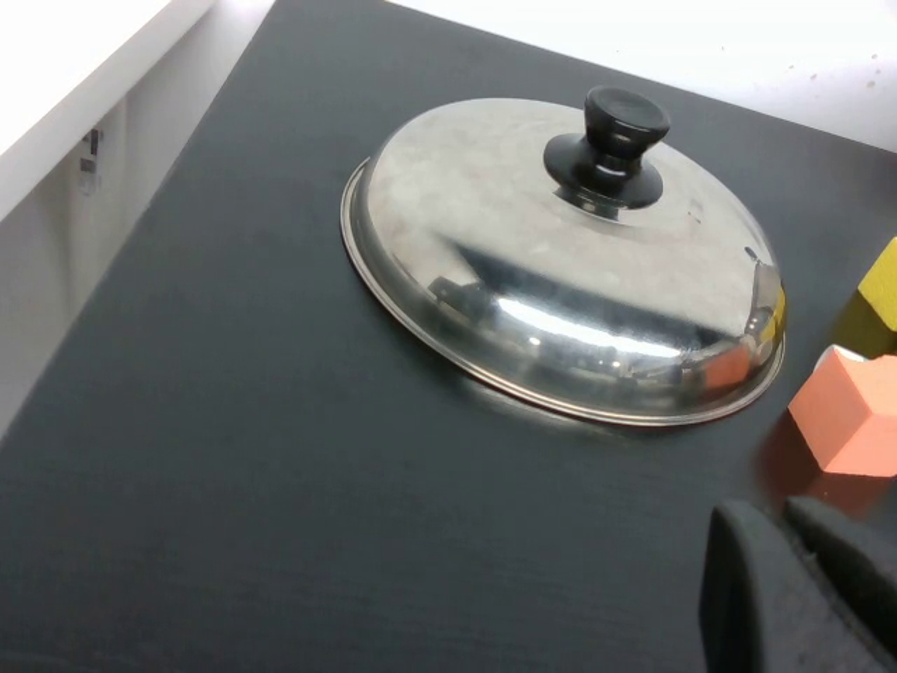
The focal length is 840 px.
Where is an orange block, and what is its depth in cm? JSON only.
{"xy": [843, 410], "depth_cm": 32.7}
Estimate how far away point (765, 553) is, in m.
0.093
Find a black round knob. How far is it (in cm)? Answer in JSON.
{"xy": [624, 122], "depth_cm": 34.6}
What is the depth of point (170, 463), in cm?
25.8
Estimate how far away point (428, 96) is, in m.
0.508
